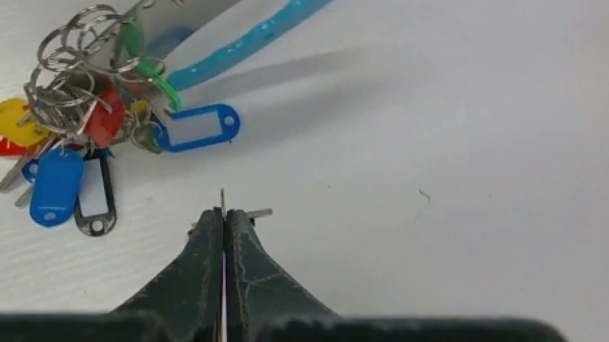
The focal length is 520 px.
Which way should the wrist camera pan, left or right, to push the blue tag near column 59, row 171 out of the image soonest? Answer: Right.
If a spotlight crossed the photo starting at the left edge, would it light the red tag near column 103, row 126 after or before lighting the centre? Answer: Before.
